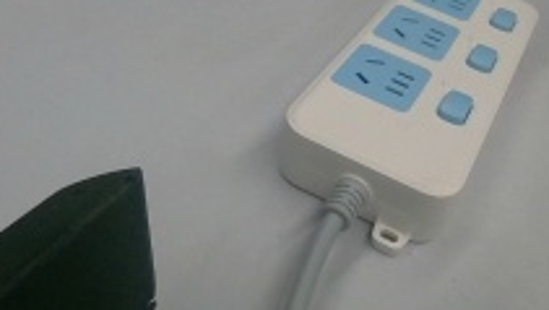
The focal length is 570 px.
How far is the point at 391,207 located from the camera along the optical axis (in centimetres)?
20.0

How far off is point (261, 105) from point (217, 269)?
0.087m

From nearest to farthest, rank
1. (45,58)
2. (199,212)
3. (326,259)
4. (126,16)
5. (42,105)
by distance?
(326,259), (199,212), (42,105), (45,58), (126,16)

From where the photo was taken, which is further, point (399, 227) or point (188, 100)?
point (188, 100)

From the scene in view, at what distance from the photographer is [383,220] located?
20.6cm

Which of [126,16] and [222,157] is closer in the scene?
[222,157]

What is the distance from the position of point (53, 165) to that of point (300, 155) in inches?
3.68

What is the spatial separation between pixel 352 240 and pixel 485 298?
5.2 centimetres

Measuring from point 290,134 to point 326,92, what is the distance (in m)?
0.026

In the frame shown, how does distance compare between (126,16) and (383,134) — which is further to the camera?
(126,16)

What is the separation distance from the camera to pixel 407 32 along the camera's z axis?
10.08 inches

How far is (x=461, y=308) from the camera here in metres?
0.192

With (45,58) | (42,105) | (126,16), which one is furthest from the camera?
(126,16)

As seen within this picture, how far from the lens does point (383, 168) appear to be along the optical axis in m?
0.196

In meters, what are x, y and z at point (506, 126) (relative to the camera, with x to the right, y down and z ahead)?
(0.112, -0.014, 0.261)

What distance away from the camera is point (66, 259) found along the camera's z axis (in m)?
0.072

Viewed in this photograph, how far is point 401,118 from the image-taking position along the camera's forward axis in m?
0.215

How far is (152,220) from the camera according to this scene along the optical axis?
21.2 cm

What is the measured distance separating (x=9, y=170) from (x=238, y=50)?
0.115 metres

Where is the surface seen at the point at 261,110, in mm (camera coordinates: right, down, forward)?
(-5, -20, 256)

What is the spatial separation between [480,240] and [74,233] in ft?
0.574

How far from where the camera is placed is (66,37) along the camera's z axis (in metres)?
0.283

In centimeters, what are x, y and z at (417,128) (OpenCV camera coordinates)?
(5.5, -1.0, 21.1)
